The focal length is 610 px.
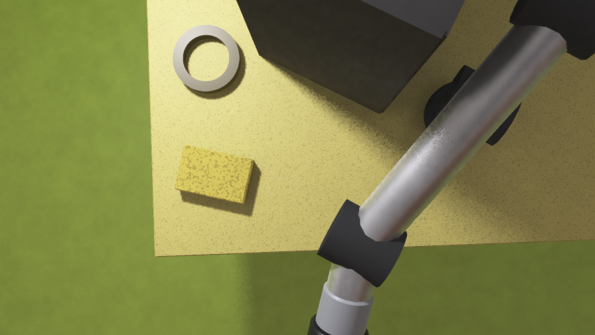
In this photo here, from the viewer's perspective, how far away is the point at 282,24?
2.414 ft

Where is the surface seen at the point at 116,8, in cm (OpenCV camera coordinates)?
(-52.1, -45.8, 176.9)

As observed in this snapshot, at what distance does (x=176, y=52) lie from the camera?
100.1cm

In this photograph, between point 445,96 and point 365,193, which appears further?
point 365,193

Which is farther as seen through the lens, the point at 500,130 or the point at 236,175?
the point at 236,175

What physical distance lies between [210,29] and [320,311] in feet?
1.590

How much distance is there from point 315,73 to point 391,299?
3.147 feet

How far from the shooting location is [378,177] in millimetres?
1007

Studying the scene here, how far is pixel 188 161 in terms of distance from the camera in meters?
0.985

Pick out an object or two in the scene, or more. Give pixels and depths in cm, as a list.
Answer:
- sponge (214, 174): 98.3 cm

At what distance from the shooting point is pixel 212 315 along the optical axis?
1725 mm

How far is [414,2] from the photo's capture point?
1.697 feet

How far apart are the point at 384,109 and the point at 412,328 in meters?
0.927

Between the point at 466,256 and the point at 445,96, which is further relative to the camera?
the point at 466,256

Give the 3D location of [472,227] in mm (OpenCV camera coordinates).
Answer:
(284, 98, 999)

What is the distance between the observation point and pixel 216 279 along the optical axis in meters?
1.729

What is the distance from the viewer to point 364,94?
913 mm

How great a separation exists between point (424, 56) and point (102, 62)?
4.512 ft
